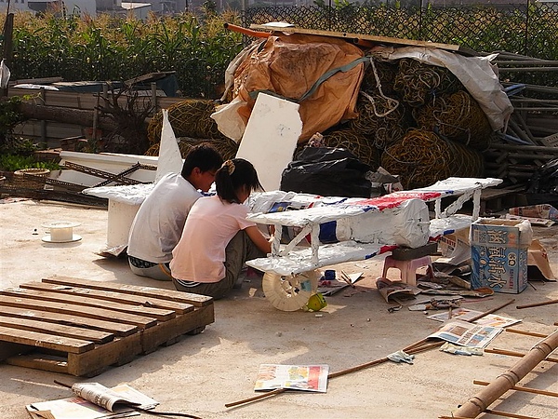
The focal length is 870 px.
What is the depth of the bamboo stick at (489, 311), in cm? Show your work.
Opposite edges: (469, 321), (515, 300)
Real size ≈ 36.8 cm
Apparent size = √((515 - 469)² + (321 - 300)²) = 51 px
Distance from the camera = focal length · real size / apparent size = 870 · 36.8 / 51 = 627.8 cm
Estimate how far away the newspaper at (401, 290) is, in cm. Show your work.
Opposite edges: (375, 283), (420, 292)
Real size ≈ 35.1 cm
Apparent size = √((420 - 375)² + (292 - 283)²) = 46 px
Distance from the camera = focal length · real size / apparent size = 870 · 35.1 / 46 = 663.8 cm
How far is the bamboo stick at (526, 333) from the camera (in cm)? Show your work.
Opposite edges: (505, 329), (547, 336)
Real size ≈ 26.8 cm
Apparent size = √((547 - 505)² + (336 - 329)²) = 43 px
Distance from the camera = focal length · real size / apparent size = 870 · 26.8 / 43 = 542.2 cm
